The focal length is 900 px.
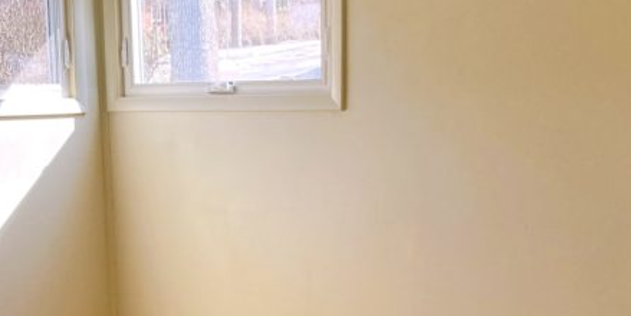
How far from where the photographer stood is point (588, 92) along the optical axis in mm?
3122

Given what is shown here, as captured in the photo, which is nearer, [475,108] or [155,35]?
[475,108]

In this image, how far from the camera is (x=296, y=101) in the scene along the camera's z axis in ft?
12.0

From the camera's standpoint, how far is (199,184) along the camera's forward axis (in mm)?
3918

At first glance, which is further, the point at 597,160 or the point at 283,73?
the point at 283,73

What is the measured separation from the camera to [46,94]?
3844mm

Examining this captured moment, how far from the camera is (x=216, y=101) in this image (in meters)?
3.84

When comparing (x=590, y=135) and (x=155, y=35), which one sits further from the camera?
(x=155, y=35)

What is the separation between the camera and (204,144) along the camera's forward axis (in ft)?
12.8

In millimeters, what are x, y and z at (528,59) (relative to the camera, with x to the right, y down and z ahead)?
(725, -334, 3202)

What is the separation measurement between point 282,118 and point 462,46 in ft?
2.61

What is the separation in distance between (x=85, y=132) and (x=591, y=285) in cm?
222

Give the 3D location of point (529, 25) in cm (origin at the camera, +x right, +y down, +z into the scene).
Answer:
(72, -45, 319)

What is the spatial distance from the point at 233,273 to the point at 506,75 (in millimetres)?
1432

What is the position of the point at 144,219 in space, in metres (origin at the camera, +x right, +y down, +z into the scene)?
(-0.78, 0.28, 4.07)

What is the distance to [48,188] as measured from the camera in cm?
382

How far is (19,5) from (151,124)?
76cm

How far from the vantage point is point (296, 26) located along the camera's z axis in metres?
3.69

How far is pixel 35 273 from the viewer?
148 inches

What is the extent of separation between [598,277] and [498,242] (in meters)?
0.36

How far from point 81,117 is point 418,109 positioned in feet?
5.05
